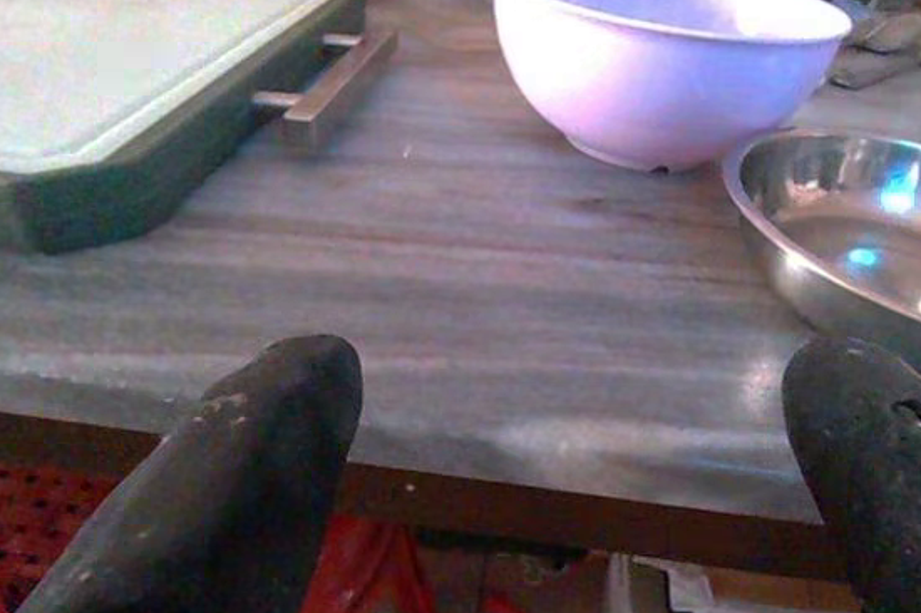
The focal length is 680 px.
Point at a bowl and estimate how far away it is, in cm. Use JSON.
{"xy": [657, 61], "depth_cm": 22.1}
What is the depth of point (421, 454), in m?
0.163
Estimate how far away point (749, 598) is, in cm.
65.2
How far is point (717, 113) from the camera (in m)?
0.240
